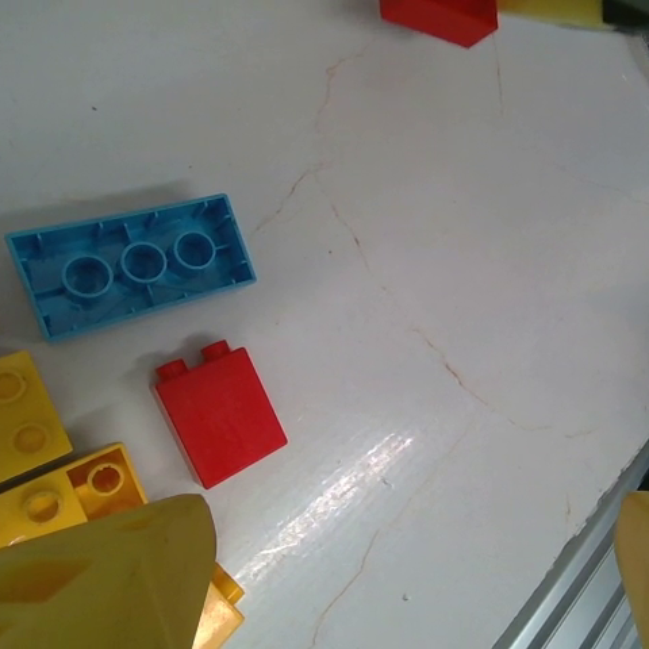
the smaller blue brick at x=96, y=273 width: 3.1 cm
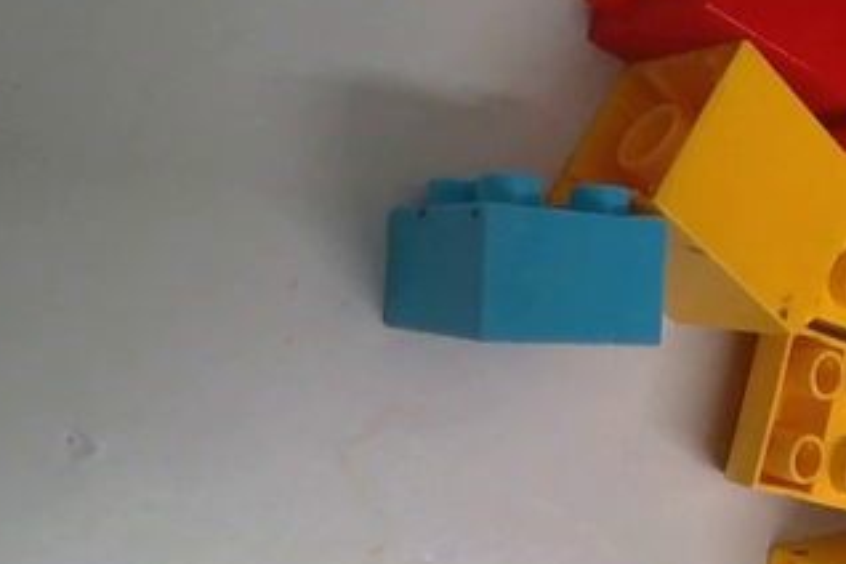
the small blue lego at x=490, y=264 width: 2.4 cm
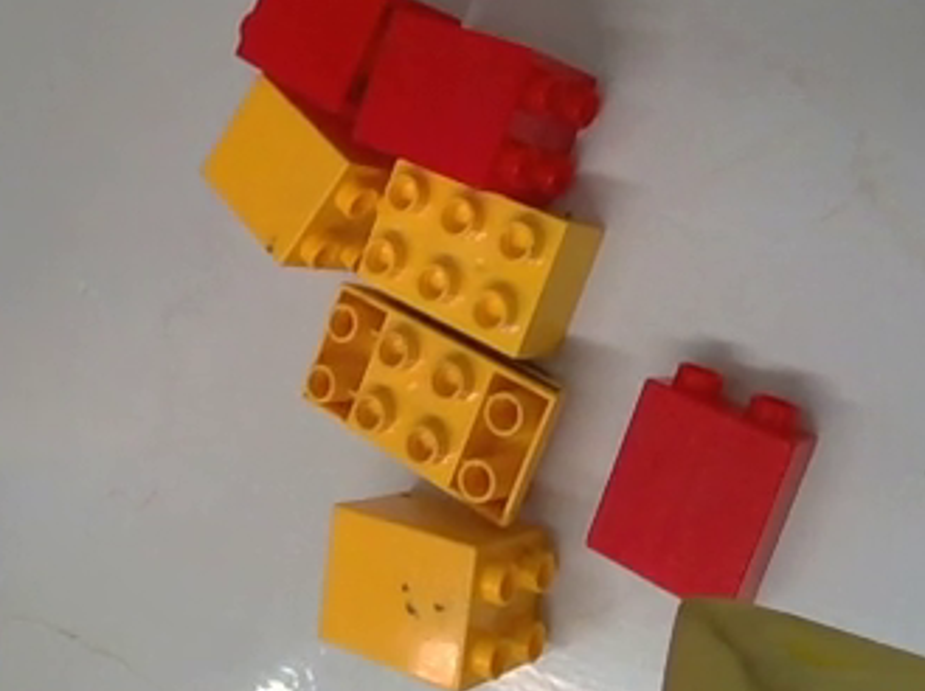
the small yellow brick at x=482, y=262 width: 3.1 cm
